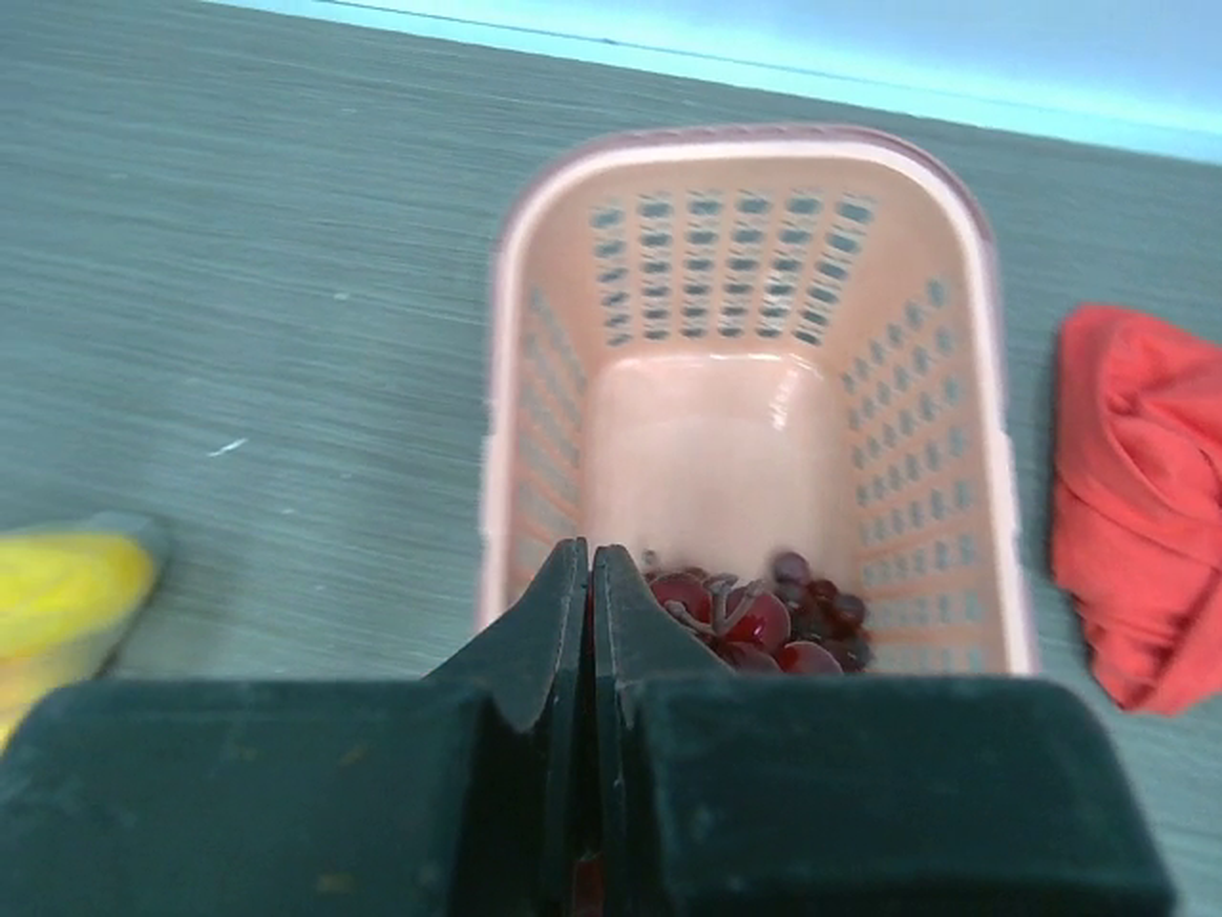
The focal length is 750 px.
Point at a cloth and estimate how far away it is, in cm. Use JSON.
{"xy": [1146, 497], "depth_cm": 38.2}
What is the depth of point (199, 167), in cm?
53.2
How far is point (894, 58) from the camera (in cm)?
50.3
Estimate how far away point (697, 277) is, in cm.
38.8
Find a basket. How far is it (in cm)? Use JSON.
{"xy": [545, 383], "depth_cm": 34.6}
